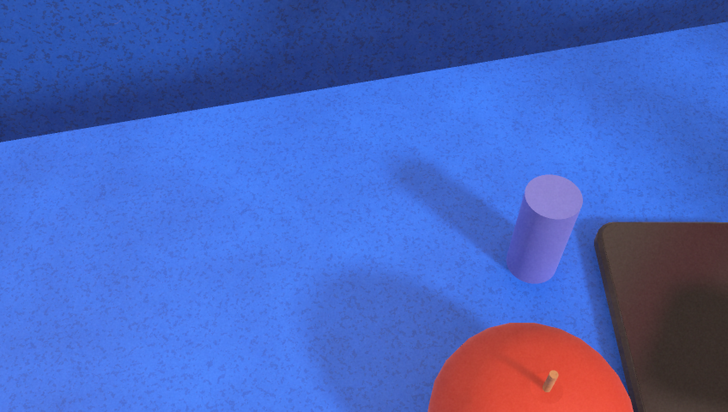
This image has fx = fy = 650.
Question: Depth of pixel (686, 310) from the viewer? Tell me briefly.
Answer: About 10.3 in.

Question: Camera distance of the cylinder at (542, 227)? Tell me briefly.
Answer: The cylinder at (542, 227) sits about 9.8 in away.

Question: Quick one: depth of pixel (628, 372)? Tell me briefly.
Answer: About 9.8 in from the camera.

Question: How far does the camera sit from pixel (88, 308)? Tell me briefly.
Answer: Approximately 11.0 in.

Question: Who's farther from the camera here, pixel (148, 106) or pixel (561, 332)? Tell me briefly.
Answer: That's pixel (148, 106).

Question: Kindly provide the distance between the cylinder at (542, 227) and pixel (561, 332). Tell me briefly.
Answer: It's about 2.0 in.

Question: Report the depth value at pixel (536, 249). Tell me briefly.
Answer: Approximately 10.3 in.

